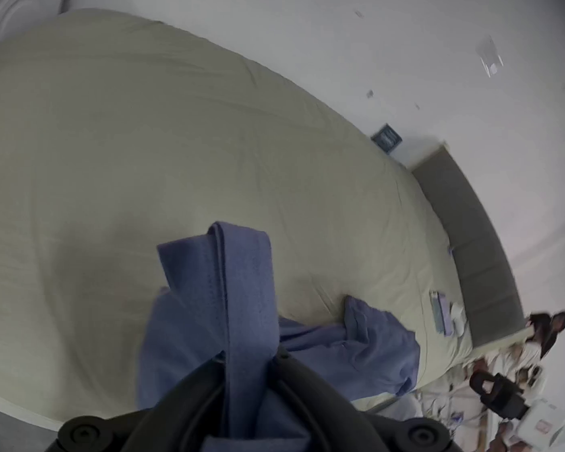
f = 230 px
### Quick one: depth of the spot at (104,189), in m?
Approx. 0.222 m

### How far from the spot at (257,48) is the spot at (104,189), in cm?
Approx. 99.5 cm

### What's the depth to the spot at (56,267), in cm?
Approx. 15.1 cm

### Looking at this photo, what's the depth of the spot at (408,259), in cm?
Approx. 60.4 cm

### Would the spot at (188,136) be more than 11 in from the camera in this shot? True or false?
True

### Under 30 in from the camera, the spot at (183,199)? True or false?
True

